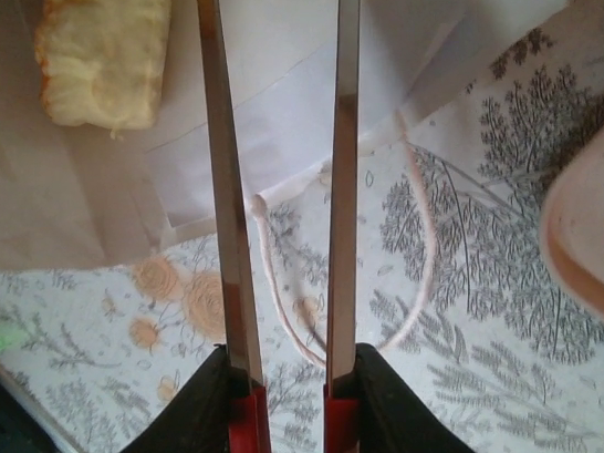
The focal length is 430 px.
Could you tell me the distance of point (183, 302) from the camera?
0.238 metres

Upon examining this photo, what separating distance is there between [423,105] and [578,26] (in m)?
0.059

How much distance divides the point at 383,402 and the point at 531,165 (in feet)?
0.455

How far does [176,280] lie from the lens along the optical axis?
0.236 metres

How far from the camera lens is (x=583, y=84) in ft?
0.526

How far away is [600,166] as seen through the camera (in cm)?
16.1

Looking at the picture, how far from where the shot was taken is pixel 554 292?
6.96 inches

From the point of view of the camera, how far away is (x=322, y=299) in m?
0.210

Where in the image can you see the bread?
(106, 42)

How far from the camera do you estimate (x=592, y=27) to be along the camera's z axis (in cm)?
15.7

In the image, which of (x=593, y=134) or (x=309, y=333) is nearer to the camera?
(x=593, y=134)

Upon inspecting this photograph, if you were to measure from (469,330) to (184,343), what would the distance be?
0.151 metres

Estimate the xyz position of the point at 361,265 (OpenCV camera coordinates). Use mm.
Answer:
(27, 18, 201)

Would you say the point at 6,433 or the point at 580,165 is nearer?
the point at 580,165

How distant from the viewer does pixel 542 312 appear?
180mm

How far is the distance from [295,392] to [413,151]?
0.135 meters

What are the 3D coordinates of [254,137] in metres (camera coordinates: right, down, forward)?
(-0.022, -0.041, 0.198)

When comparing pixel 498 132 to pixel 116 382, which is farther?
pixel 116 382
